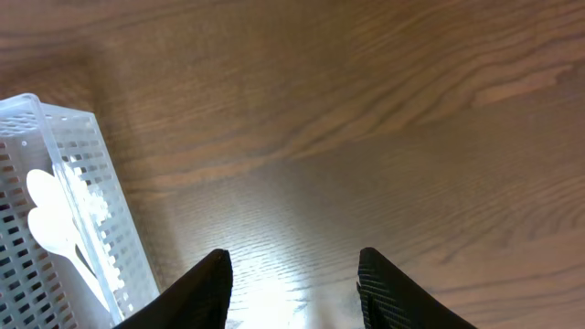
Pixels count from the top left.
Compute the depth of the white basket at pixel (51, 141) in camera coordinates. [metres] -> 0.26 m
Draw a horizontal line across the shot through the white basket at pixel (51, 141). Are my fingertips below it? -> Yes
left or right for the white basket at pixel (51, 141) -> Left
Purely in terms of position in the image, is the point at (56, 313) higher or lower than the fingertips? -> Lower
